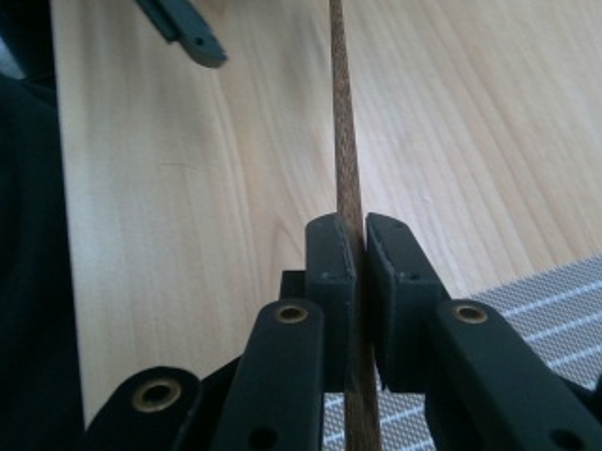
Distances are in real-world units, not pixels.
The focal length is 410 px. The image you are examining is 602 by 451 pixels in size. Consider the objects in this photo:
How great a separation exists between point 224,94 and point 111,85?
0.064m

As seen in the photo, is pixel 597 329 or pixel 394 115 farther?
pixel 394 115

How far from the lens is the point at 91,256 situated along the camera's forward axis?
19.7 centimetres

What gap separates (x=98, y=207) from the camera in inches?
8.09

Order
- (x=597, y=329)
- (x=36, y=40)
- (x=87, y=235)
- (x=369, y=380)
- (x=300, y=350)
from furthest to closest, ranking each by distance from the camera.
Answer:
(x=36, y=40) → (x=87, y=235) → (x=597, y=329) → (x=369, y=380) → (x=300, y=350)

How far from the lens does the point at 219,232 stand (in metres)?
0.199

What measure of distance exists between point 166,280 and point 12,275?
80 mm

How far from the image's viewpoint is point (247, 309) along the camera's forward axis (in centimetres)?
18.6

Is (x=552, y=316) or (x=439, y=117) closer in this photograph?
(x=552, y=316)

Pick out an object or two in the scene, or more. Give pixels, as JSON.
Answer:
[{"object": "chopstick", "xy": [343, 121]}]

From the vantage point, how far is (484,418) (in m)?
0.052

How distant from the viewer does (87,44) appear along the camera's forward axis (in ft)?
0.795

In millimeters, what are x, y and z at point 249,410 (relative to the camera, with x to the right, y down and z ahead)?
(-7, 23, 52)

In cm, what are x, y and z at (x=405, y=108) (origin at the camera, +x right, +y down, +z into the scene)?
(5.7, -6.4, 22.0)

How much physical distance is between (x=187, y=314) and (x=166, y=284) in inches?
0.70

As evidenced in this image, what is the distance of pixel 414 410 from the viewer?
16.9 cm

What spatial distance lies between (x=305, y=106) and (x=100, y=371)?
0.530 ft

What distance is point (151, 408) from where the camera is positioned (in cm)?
5.5
